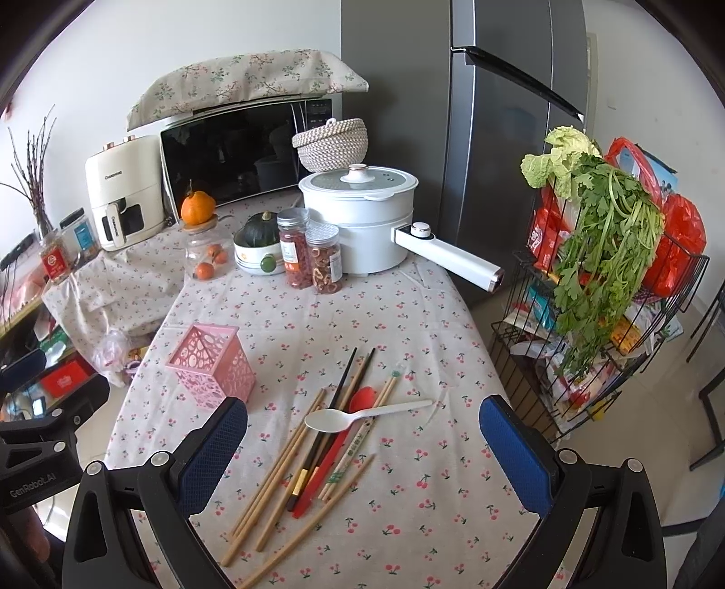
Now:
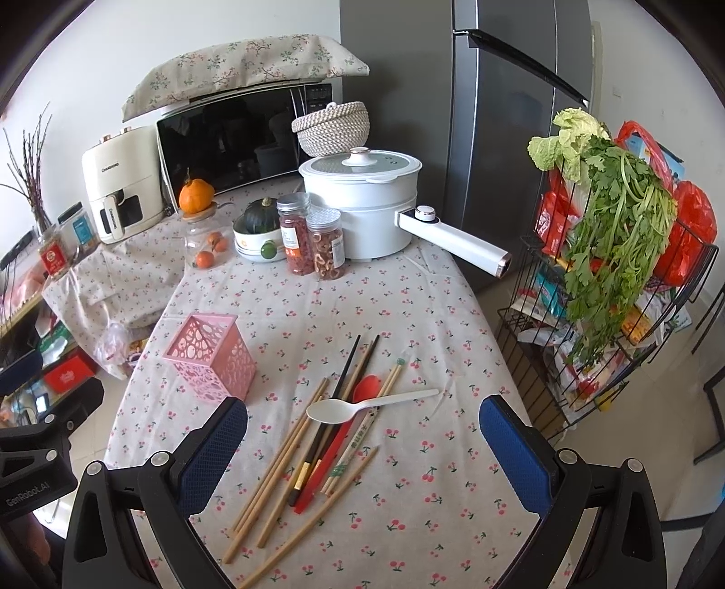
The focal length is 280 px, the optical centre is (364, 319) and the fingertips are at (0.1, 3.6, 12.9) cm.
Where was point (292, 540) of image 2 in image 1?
[290, 544]
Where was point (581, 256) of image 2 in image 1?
[569, 271]
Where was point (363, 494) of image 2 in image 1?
[359, 500]
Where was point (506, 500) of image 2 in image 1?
[498, 506]
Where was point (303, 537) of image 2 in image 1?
[301, 541]
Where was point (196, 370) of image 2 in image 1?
[198, 379]
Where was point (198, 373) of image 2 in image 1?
[200, 381]
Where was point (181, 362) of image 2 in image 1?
[183, 370]
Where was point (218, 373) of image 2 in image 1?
[220, 382]
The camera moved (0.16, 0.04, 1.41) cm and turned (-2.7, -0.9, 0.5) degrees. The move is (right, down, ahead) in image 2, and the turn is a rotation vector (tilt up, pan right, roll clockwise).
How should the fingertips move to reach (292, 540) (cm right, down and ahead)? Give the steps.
Same point in image 1: (290, 544)
Lens distortion: too large to triangulate
Depth by eye ≈ 20.3 cm
Right of the camera ≈ -7.1 cm
Down from the camera ≈ 21.7 cm
Offset = (right, down, depth) - fingertips = (-7.1, 21.7, 20.3) - (0.1, 3.6, 12.9) = (-7.2, 18.1, 7.4) cm
If I closed now, would that point be between the fingertips? no
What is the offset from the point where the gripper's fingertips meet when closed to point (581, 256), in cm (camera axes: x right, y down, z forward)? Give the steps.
Same point in image 1: (569, 271)
Lens distortion: too large to triangulate
Depth by eye ≈ 22.5 cm
Right of the camera ≈ 22.9 cm
Down from the camera ≈ -6.7 cm
Offset = (right, down, depth) - fingertips = (22.9, -6.7, 22.5) - (0.1, 3.6, 12.9) = (22.8, -10.3, 9.6) cm
If I closed now, would that point be between the fingertips? no
